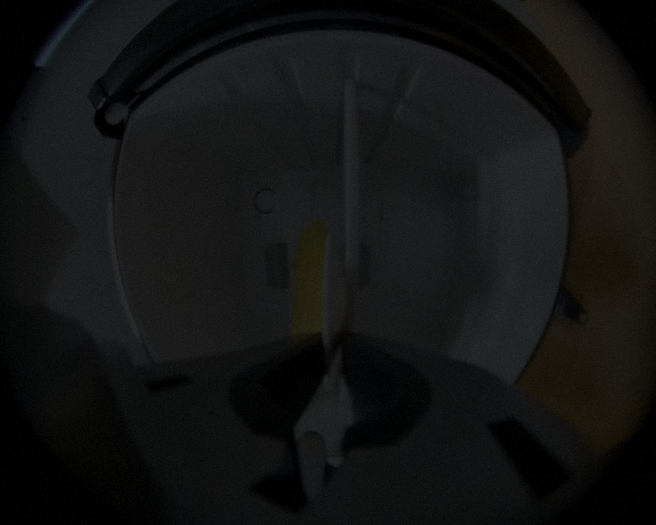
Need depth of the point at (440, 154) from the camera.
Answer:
~14.8 cm
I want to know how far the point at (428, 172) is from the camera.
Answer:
~21.1 cm
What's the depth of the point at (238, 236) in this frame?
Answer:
~24.3 cm
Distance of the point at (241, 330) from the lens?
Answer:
~23.9 cm
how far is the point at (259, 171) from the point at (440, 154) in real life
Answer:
~26.5 cm
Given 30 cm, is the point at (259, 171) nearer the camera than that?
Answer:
yes
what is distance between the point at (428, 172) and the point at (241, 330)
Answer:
~42.2 cm
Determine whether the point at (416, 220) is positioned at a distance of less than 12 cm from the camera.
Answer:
no
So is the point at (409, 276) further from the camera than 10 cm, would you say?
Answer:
yes
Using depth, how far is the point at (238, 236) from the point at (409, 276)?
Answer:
~31.2 cm
